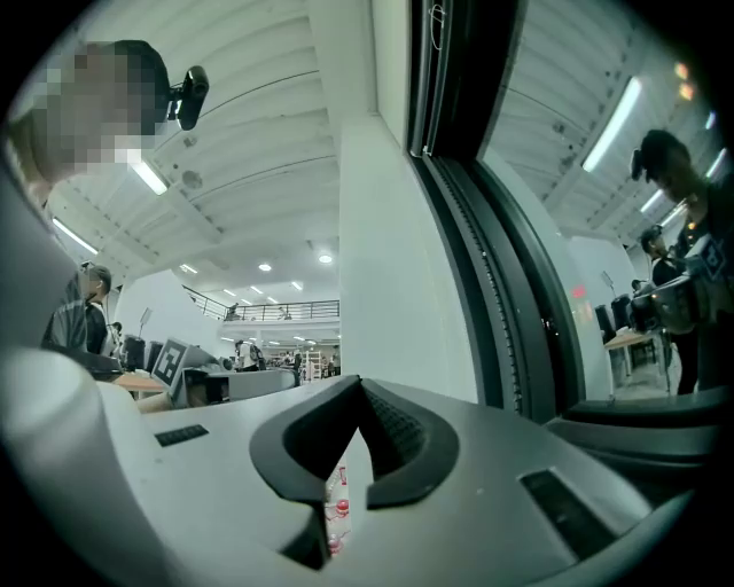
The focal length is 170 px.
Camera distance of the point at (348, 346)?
0.311 m
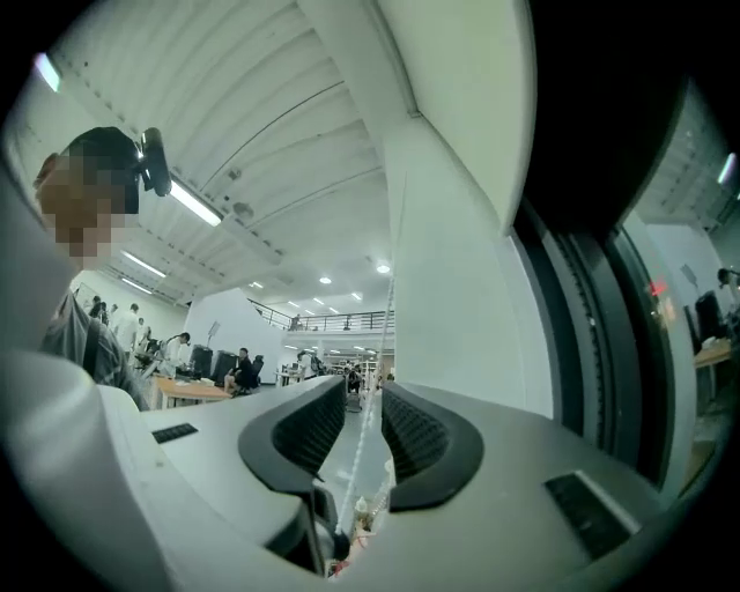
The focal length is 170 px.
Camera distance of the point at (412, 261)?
0.324 m
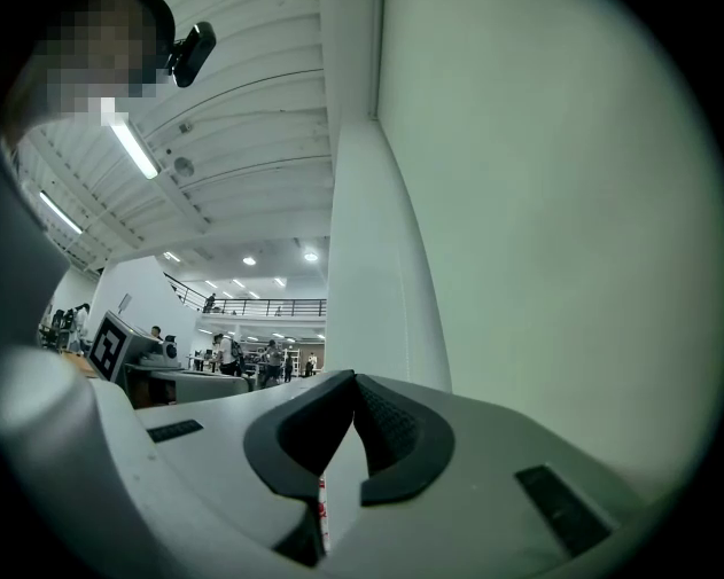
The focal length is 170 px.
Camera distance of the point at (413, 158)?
0.364 m
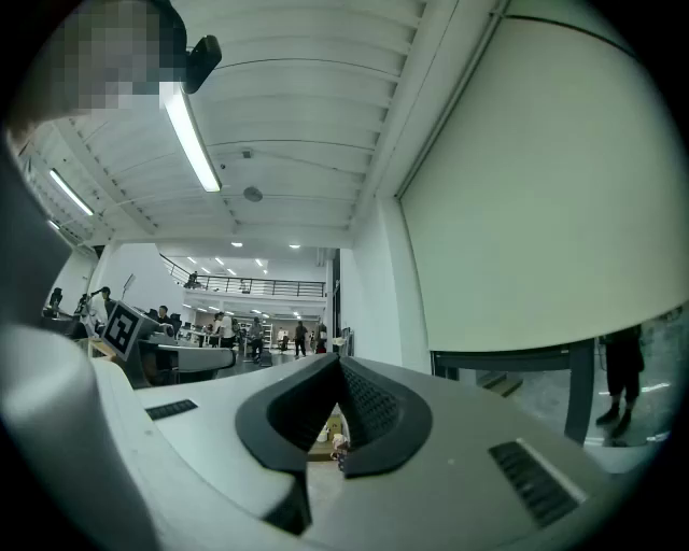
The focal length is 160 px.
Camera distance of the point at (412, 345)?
0.964 m
